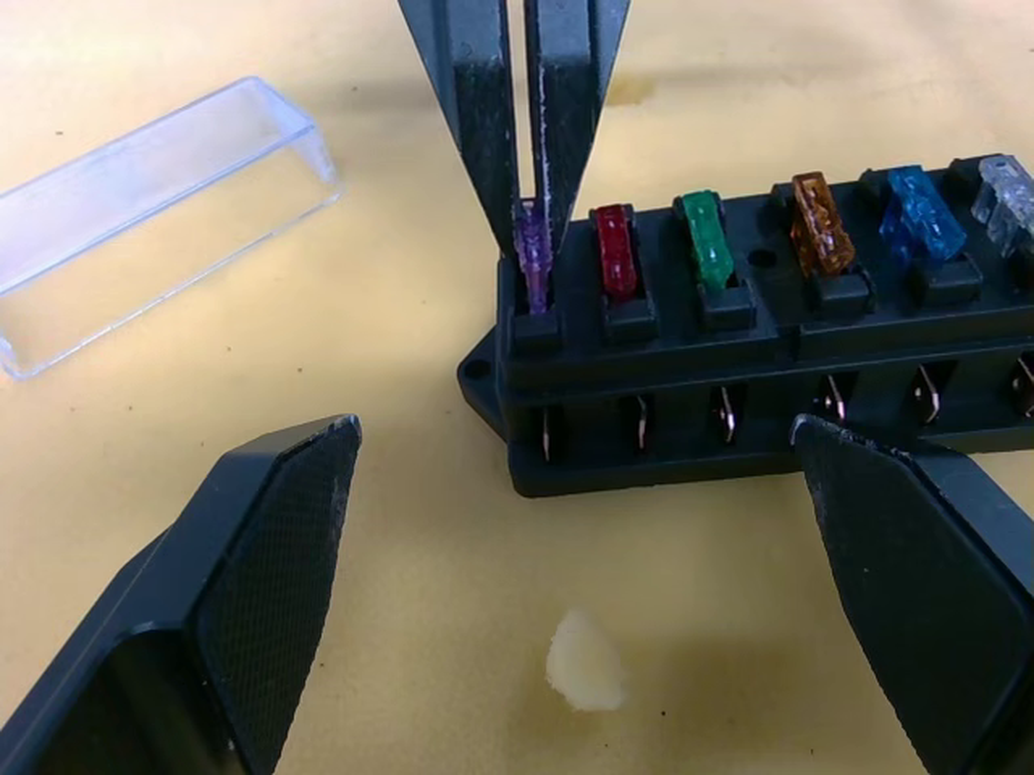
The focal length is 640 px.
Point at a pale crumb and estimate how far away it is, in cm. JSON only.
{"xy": [584, 662], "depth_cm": 9.9}
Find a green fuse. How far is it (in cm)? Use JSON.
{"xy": [713, 257], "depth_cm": 10.2}
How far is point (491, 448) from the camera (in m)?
0.124
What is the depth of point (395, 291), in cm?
15.1
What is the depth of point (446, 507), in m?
0.117
